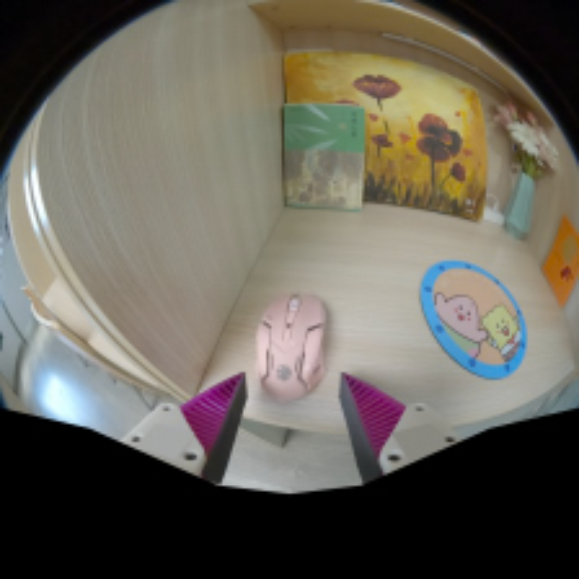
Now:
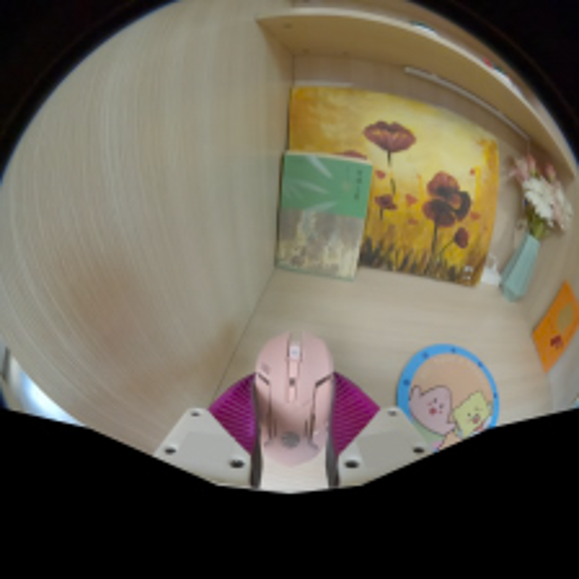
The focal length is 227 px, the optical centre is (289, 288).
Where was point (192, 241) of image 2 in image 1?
[212, 143]
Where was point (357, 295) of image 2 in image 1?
[367, 222]
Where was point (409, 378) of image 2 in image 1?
[430, 286]
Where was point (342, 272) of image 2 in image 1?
[349, 204]
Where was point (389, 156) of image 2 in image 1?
[378, 102]
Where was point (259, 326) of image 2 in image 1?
[274, 251]
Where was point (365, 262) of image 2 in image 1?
[370, 196]
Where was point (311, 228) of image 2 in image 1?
[315, 165]
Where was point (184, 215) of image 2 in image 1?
[206, 121]
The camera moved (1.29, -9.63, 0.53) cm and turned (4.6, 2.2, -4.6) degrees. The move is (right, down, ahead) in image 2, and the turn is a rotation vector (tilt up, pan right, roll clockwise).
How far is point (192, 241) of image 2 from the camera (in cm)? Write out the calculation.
Same point in image 1: (212, 143)
Lens distortion: too large to triangulate
Depth ~ 18.8 cm
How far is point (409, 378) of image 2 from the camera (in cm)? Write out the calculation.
Same point in image 1: (430, 286)
Lens distortion: too large to triangulate
Depth ~ 27.8 cm
